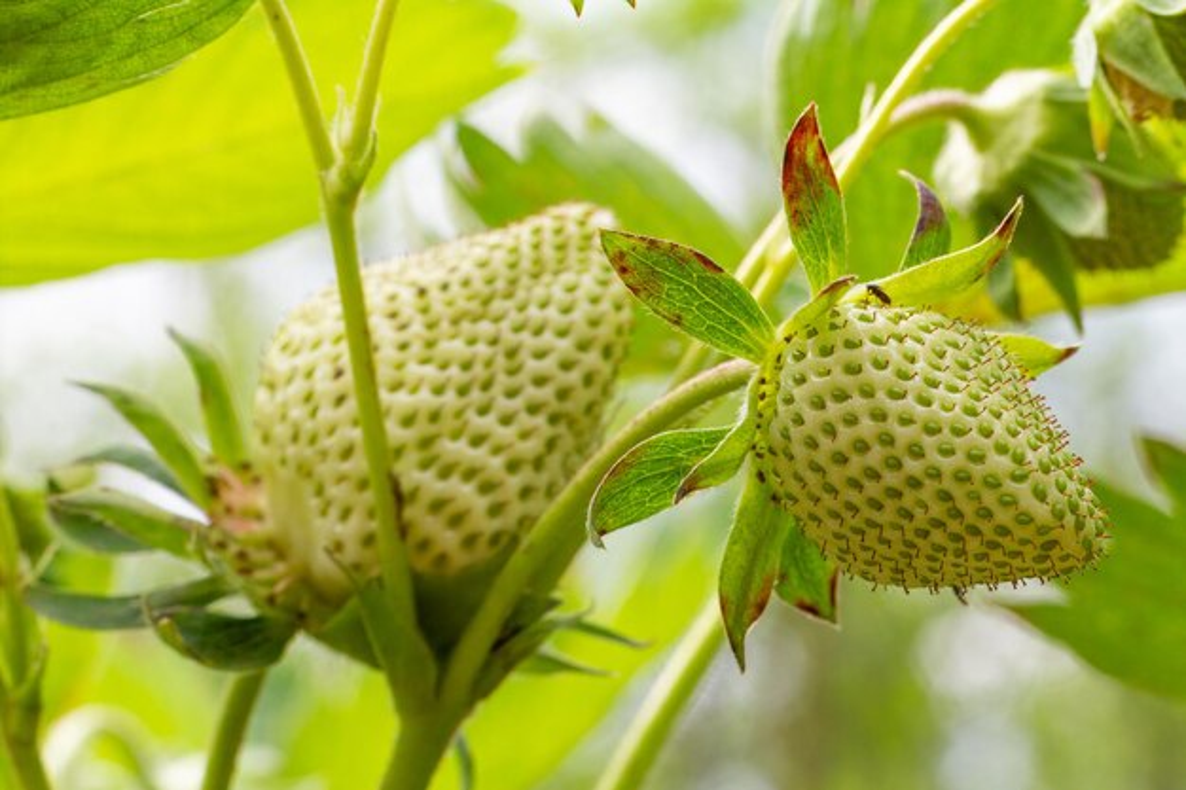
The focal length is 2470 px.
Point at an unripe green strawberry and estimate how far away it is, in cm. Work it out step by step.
Pixel: (444, 406)
Opposite edges: (239, 573), (610, 220)
Apparent size = sqrt((610 - 239)**2 + (573 - 220)**2) = 512 px
Actual size ~ 3.2 cm
Depth = focal length * actual size / apparent size = 2470 * 3.2 / 512 = 15.4 cm
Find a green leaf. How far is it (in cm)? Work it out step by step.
Pixel: (586, 180)
Opposite edges: (457, 146), (737, 233)
Apparent size = sqrt((737 - 457)**2 + (233 - 146)**2) = 293 px
Actual size ~ 2.5 cm
Depth = focal length * actual size / apparent size = 2470 * 2.5 / 293 = 21.1 cm
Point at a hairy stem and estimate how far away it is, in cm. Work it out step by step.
Pixel: (571, 523)
Opposite edges: (442, 698), (737, 360)
Apparent size = sqrt((737 - 442)**2 + (698 - 360)**2) = 449 px
Actual size ~ 2.6 cm
Depth = focal length * actual size / apparent size = 2470 * 2.6 / 449 = 14.3 cm
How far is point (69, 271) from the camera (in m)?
0.178
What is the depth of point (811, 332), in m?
0.135
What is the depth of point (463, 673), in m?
0.143
